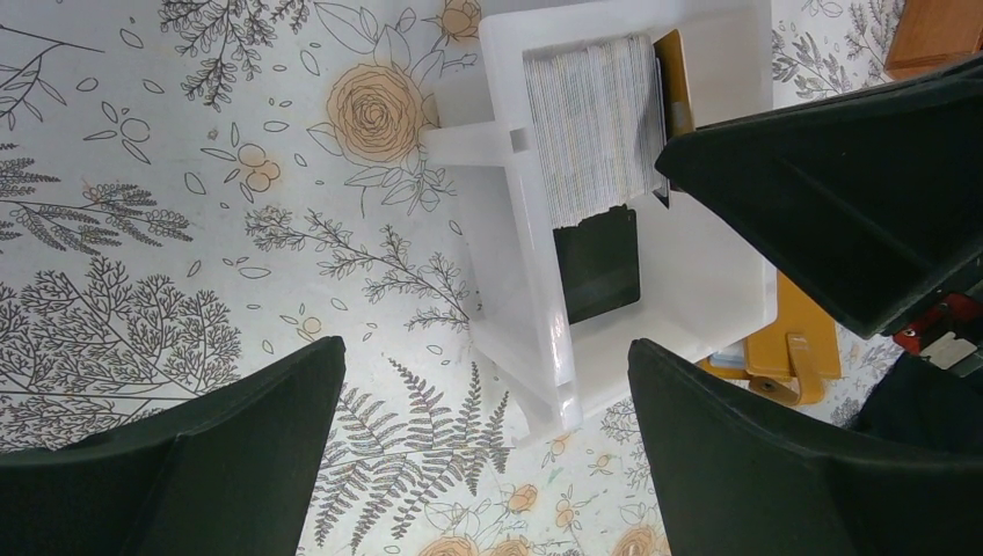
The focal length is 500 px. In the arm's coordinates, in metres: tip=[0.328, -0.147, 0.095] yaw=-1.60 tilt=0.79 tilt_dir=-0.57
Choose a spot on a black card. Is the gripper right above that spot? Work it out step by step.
Black card: pixel (597, 264)
Where the gripper would land: (399, 287)
Error right in the image ≈ 0.105 m
Error up in the image ≈ 0.004 m
Image right, in the arm's axes = (cos(yaw), sin(yaw)) = (cos(-1.60), sin(-1.60)) = (-0.029, -1.000)
Image up, in the arm's axes = (-sin(yaw), cos(yaw)) = (1.000, -0.029)
Move = error right · image right + error up · image up = 0.105 · (-0.029, -1.000) + 0.004 · (1.000, -0.029) = (0.001, -0.105) m
Goal = tip + move = (0.328, -0.147) + (0.001, -0.105) = (0.329, -0.252) m
Length of the move = √(0.001² + (-0.105)²) = 0.105 m
Lined up (within 0.02 m)? 0.105 ≥ 0.02, so no
